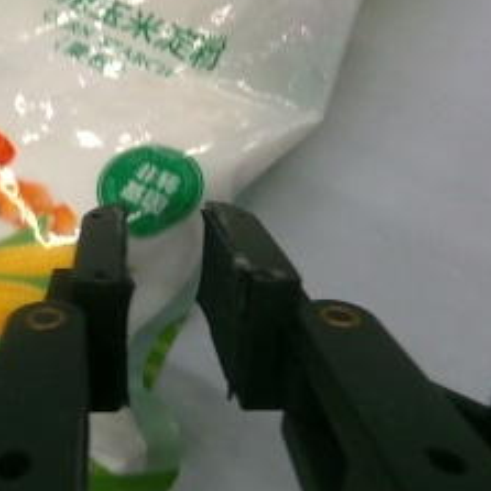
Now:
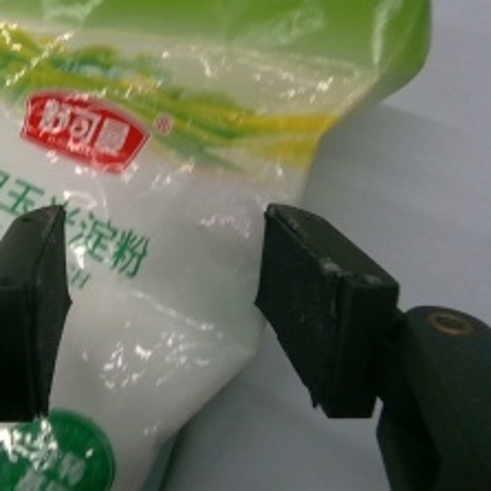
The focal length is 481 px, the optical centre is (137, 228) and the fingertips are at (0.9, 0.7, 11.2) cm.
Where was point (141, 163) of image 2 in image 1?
out of view
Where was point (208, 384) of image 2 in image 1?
[281, 137]
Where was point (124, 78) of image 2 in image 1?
out of view
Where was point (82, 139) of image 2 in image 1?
out of view
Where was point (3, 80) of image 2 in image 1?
out of view
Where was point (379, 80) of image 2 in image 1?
out of view
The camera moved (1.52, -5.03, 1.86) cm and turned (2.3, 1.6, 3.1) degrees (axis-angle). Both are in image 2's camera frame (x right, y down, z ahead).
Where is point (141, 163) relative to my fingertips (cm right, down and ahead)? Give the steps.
In image 1: out of view, so can't triangulate
Depth: about 12.4 cm
Right of the camera = (x - centre x) * depth / focal length = (141 - 137) * 12.4 / 481 = 0.1 cm
Down from the camera = (y - centre y) * depth / focal length = (163 - 228) * 12.4 / 481 = -1.7 cm
Offset = (right, down, depth) - fingertips = (0.1, -1.7, 12.4) - (0.9, 0.7, 11.2) = (-0.8, -2.4, 1.2) cm
If I closed now, would that point be between the fingertips? no
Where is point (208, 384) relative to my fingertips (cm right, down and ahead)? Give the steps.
In image 1: (281, 137)
Lens distortion: small
Corrected for the turn = (281, 137) rotated by (-2.3, -1.6, -3.1) degrees = (261, 150)
Parallax in y = 150 - 384 = -234 px
Pixels from centre = 150 - 228 = -78 px
Depth = (focal length * move down - pixels from centre * move ahead) / parallax = (481 * (-5.03) - (-78) * 1.86) / (-234) = (-2419.43 - (-145.08)) / (-234) = -2274.35 / (-234) = 9.7 cm
Right of the camera = (x - centre x) * depth / focal length = (208 - 137) * 9.7 / 481 = 1.4 cm
Down from the camera = (y - centre y) * depth / focal length = (384 - 228) * 9.7 / 481 = 3.1 cm
Offset = (right, down, depth) - fingertips = (1.4, 3.1, 9.7) - (0.9, 0.7, 11.2) = (0.5, 2.4, -1.5) cm
If I closed now, would that point be between the fingertips? no
